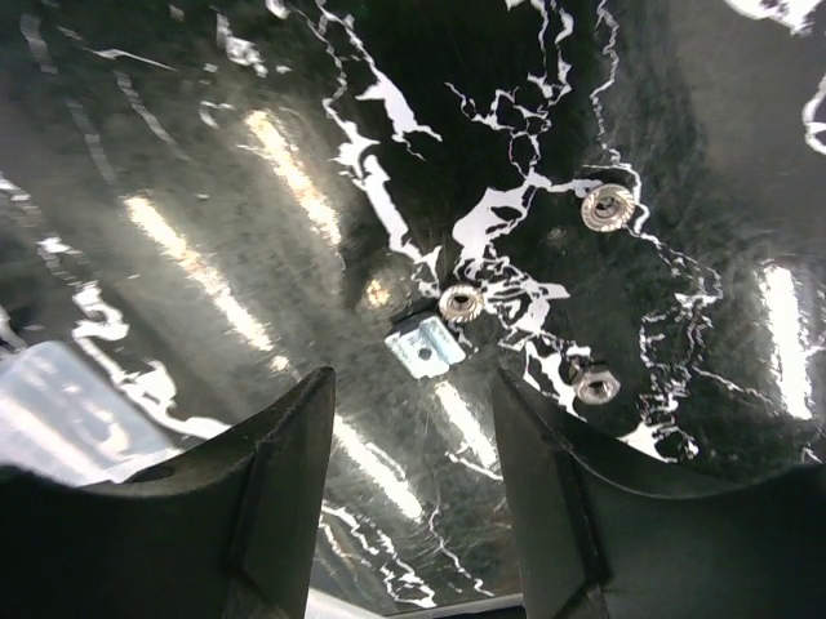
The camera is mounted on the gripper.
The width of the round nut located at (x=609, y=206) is 14 mm.
